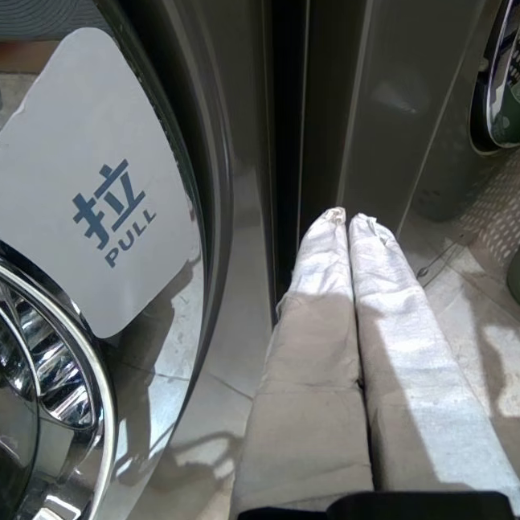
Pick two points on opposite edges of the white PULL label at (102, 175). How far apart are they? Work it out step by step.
Real size: about 5.3 cm
Edges: (26, 257), (157, 117)
Apparent size = sqrt((157 - 26)^2 + (257 - 117)^2) = 192 px
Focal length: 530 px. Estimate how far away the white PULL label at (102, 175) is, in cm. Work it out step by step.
Distance from the camera = focal length * real size / apparent size = 530 * 5.3 / 192 = 14.6 cm
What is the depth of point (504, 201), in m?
0.865
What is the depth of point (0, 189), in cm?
12.0
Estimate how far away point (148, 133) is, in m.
0.151
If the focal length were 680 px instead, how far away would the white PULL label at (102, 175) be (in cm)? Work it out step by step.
Distance from the camera = focal length * real size / apparent size = 680 * 5.3 / 192 = 18.8 cm
